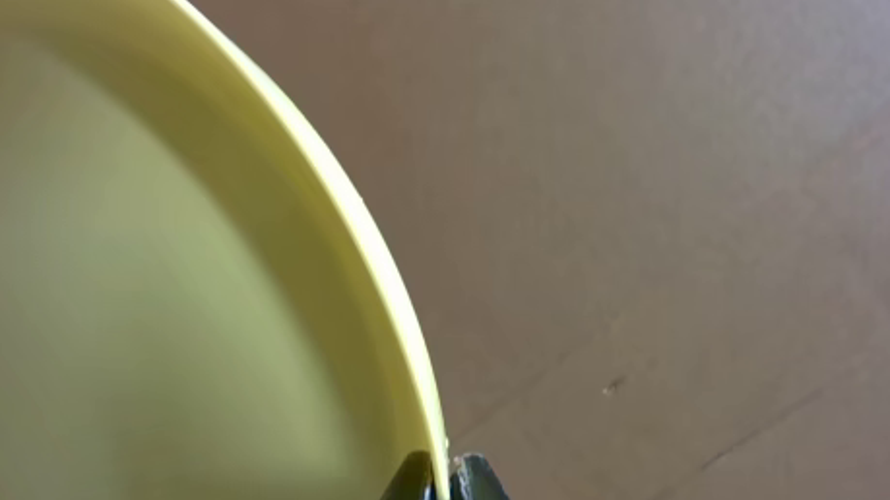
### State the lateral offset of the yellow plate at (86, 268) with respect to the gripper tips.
left by 77 millimeters

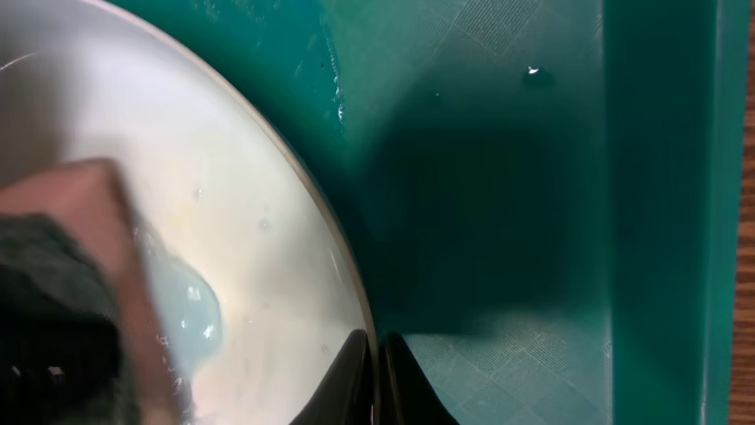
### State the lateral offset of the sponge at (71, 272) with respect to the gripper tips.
left by 86 millimeters

